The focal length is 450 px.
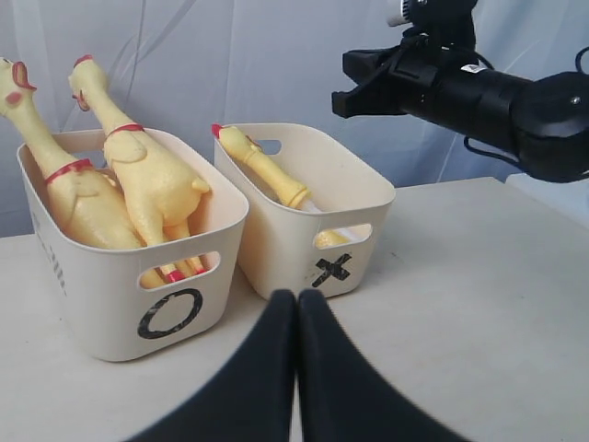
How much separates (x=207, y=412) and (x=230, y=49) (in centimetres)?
72.1

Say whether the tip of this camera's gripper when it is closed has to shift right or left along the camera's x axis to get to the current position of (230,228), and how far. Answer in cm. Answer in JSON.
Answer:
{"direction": "left", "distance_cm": 6.1}

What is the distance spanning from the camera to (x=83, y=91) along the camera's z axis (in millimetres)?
572

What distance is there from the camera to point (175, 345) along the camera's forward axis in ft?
1.549

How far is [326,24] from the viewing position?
2.549ft

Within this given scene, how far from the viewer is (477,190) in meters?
0.959

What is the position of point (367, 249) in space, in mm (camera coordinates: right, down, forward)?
(89, 58, 541)

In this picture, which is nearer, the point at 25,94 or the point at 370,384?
the point at 370,384

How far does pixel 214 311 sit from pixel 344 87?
534 mm

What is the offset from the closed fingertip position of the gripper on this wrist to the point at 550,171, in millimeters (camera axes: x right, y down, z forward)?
(188, -53, 218)

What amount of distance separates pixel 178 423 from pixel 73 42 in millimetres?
679

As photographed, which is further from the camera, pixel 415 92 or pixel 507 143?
pixel 415 92

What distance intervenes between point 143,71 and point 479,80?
49.8cm

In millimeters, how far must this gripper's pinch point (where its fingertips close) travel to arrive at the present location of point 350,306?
469

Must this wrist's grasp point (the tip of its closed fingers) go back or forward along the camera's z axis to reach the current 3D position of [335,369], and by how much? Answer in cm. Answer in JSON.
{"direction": "back", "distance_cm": 4.1}

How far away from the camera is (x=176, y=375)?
44.2 cm

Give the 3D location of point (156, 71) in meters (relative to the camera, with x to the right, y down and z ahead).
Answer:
(-0.208, -0.196, 0.695)

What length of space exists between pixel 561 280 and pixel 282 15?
60.9 cm

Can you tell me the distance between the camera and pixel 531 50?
3.370 feet

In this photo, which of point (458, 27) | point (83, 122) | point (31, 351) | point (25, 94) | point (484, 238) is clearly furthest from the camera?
point (484, 238)

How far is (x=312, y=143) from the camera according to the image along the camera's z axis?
2.250 ft

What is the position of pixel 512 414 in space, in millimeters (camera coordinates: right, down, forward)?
(226, 222, 474)

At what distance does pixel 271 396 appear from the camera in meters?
0.070

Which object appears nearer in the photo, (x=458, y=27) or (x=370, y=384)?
(x=370, y=384)

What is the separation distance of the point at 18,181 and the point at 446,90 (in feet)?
2.077

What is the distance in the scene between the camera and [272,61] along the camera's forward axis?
769 millimetres

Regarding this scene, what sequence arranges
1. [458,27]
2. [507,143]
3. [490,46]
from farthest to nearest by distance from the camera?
[490,46], [458,27], [507,143]
